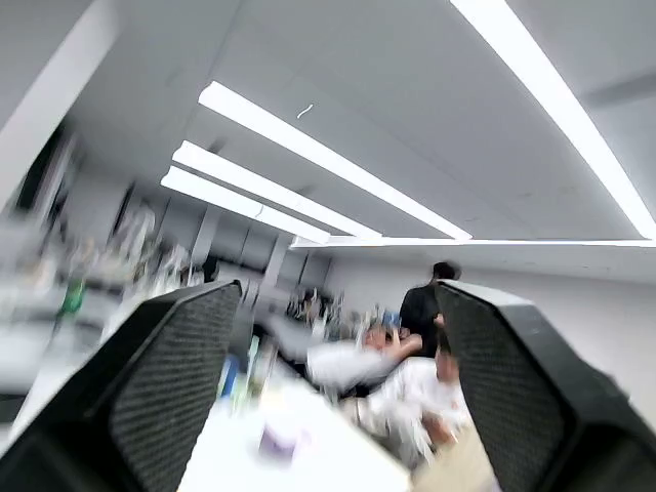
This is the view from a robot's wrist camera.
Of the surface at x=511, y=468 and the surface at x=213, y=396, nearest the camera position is the surface at x=511, y=468.
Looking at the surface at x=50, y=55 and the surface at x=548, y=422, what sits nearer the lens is the surface at x=548, y=422.
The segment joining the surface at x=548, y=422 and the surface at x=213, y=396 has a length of 7.4 cm.
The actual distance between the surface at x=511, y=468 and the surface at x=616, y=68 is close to 261.7 cm.
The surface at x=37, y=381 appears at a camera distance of 67.5 cm.
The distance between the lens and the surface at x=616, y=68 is 175.9 cm.
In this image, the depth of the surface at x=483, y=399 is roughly 7.0 cm.
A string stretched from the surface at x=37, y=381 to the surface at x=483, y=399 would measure 94.1 cm.
